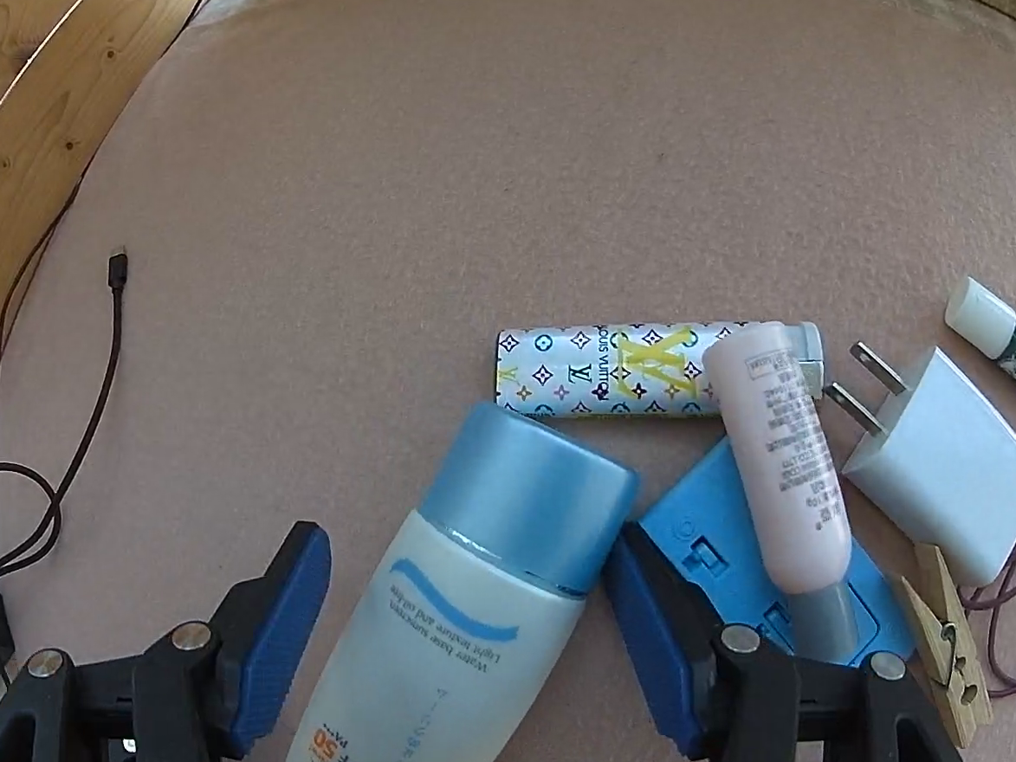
<question>If x runs from the photo's left edge rightward, is the pink tube near (786,461)'s x minus the blue cap near (529,487)'s x negative?</question>
<answer>no</answer>
<question>If the pink tube near (786,461) were pulled directly toward the blue cap near (529,487), would it move to the right or left in the image?</question>
<answer>left</answer>
<question>Suppose the image is mirrored so that its top and bottom trade places. Is the blue flat holder near (712,530) then on the left or right side?</question>
<answer>right</answer>
